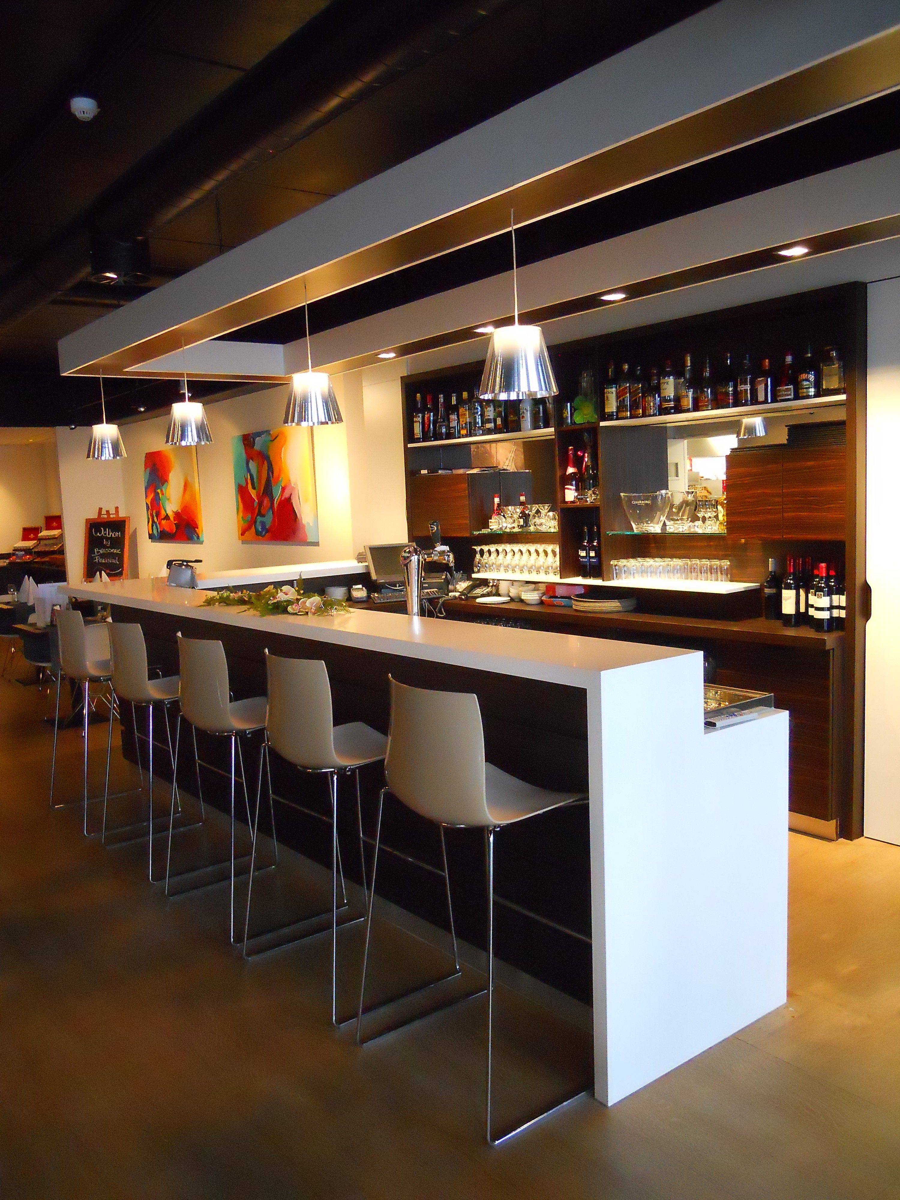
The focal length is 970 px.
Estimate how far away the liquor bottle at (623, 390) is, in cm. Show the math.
Opposite edges: (623, 363), (624, 418)
Physical size ≈ 29.6 cm
Apparent size = √((624 − 623)² + (418 − 363)²) = 55 px
Distance from the camera = focal length × physical size / apparent size = 970 × 29.6 / 55 = 522.0 cm
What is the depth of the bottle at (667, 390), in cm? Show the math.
Opposite edges: (667, 360), (668, 414)
Physical size ≈ 28.2 cm
Apparent size = √((668 − 667)² + (414 − 360)²) = 54 px
Distance from the camera = focal length × physical size / apparent size = 970 × 28.2 / 54 = 506.6 cm
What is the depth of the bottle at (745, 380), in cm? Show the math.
Opposite edges: (746, 354), (746, 405)
Physical size ≈ 24.9 cm
Apparent size = 405 − 354 = 51 px
Distance from the camera = focal length × physical size / apparent size = 970 × 24.9 / 51 = 473.6 cm
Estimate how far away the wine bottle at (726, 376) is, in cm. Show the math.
Opposite edges: (726, 352), (726, 408)
Physical size ≈ 26.7 cm
Apparent size = 408 − 352 = 56 px
Distance from the camera = focal length × physical size / apparent size = 970 × 26.7 / 56 = 462.5 cm
